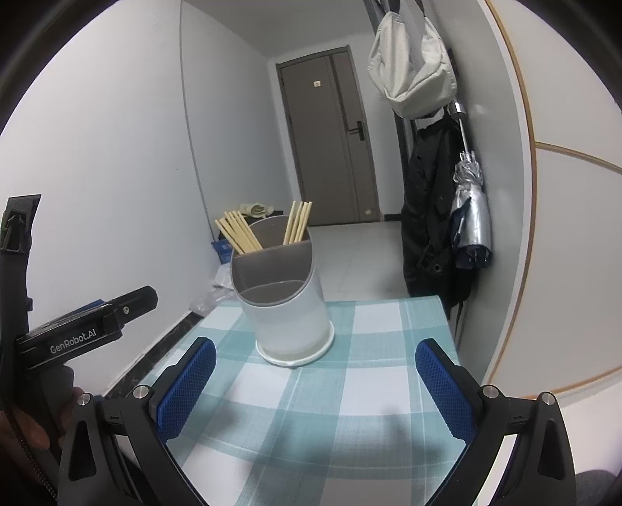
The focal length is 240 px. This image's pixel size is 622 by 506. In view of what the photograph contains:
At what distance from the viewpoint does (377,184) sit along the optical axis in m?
2.330

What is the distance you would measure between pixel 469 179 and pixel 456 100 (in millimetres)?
183

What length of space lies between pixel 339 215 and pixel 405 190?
2204 mm

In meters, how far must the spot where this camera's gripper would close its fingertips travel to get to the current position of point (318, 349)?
0.186

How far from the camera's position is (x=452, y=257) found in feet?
1.416

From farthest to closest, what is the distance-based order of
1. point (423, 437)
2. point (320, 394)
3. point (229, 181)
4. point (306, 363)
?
point (229, 181) → point (306, 363) → point (320, 394) → point (423, 437)

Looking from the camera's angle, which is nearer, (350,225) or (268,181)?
(268,181)

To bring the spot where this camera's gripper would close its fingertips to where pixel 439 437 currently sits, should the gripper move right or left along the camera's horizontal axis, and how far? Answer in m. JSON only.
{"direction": "right", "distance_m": 0.113}

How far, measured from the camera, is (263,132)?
77.28 inches

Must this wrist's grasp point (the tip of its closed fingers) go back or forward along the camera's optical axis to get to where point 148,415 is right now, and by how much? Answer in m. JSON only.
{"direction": "back", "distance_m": 0.077}

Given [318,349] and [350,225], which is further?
[350,225]

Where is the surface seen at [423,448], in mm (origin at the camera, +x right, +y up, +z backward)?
(97, -163, -158)

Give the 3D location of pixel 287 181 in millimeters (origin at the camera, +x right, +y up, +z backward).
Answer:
(-322, 962, -2485)

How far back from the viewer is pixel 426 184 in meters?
0.415

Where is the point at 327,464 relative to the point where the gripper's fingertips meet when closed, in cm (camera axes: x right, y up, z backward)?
(0.8, -14.0, -3.5)

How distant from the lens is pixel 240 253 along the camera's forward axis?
12.33 inches

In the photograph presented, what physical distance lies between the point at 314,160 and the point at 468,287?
233.4 cm

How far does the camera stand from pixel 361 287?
1.304 metres

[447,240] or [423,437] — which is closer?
[423,437]

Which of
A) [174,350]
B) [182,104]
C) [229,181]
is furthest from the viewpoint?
[229,181]

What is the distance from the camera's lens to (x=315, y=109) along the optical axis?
2.140 metres

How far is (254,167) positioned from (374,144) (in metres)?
1.213

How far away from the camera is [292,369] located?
0.966 ft

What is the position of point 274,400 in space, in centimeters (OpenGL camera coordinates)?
(-5.0, -15.3, -24.8)

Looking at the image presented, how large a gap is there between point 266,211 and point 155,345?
3.356 feet

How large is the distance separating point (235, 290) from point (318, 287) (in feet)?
0.332

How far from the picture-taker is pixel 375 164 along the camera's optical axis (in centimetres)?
223.8
